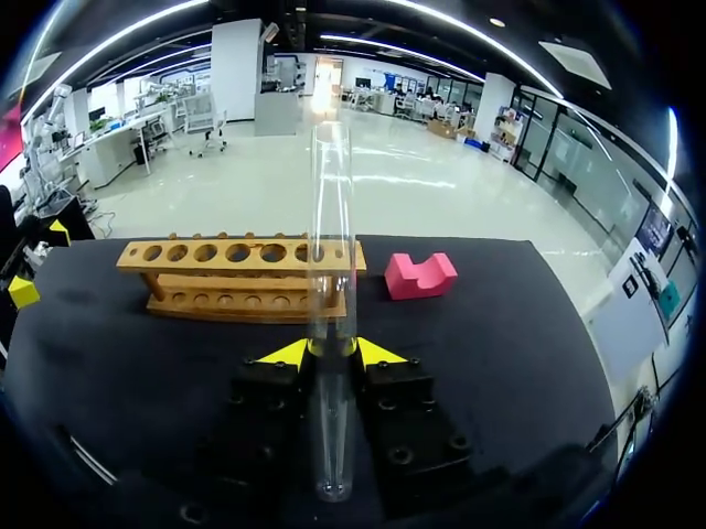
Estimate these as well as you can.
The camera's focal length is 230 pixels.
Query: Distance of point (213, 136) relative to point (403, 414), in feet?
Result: About 12.2 feet apart.
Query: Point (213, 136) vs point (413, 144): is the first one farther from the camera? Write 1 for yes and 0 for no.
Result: 0
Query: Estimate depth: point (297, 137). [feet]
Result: Close to 11.0 feet.
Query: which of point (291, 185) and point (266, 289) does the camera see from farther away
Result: That would be point (291, 185).
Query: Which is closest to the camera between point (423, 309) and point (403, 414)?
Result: Point (403, 414), it seems.
